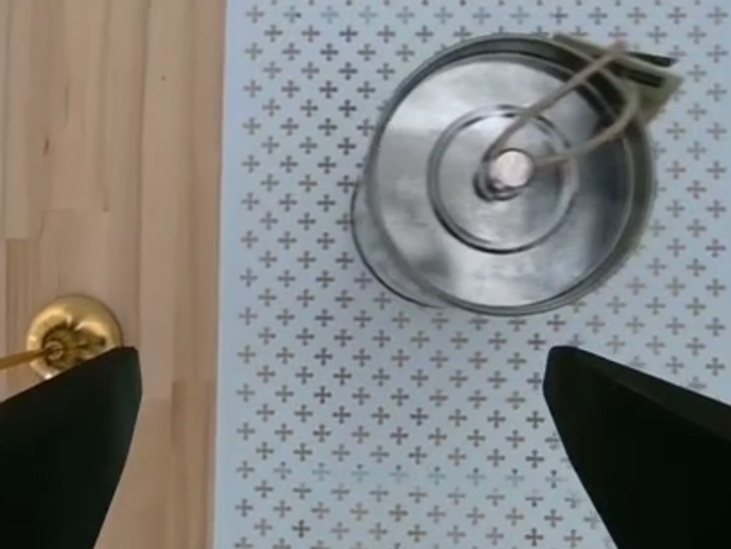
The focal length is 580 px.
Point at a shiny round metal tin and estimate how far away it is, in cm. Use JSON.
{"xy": [472, 245], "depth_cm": 15.8}
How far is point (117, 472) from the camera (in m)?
0.097
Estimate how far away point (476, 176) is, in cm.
15.9
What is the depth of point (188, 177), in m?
0.386
